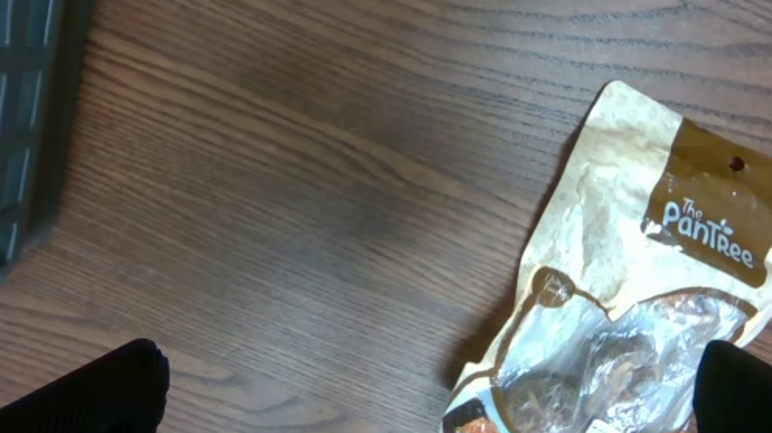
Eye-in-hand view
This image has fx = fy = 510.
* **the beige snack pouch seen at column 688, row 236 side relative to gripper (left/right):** right
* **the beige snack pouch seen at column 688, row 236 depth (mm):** 244
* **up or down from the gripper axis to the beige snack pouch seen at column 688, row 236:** down
